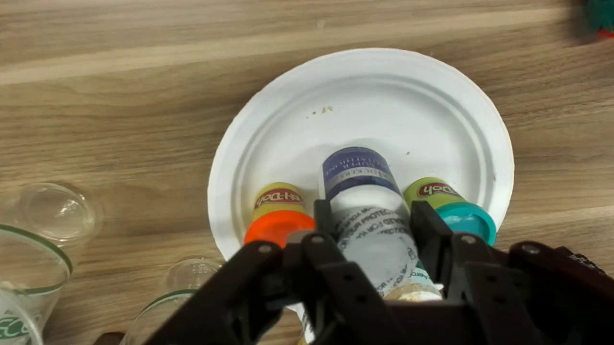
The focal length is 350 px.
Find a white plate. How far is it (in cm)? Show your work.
Position in the image: (412, 109)
Opposite edges: (212, 163), (506, 129)
Span in pixels = √((506 - 212)² + (163 - 129)²) = 296 px
Real span ≈ 19.6 cm
Distance = focal length × real span / span in pixels = 350 × 19.6 / 296 = 23.2 cm
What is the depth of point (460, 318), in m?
0.09
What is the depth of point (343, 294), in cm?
9.0
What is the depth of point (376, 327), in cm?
7.6
